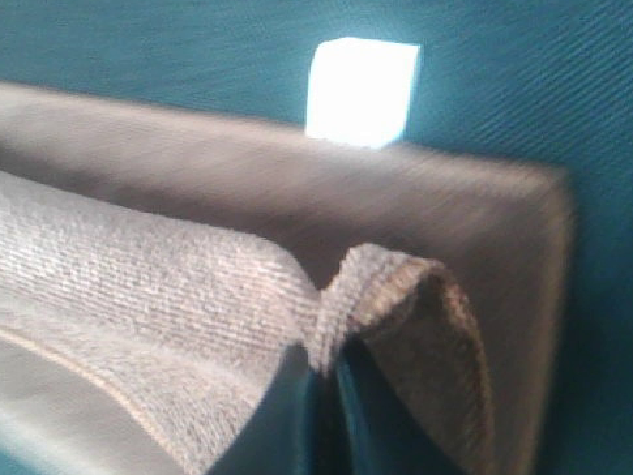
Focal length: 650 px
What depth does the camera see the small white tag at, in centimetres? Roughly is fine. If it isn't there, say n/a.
Approximately 15 centimeters
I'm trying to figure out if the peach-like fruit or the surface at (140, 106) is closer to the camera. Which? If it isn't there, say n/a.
n/a
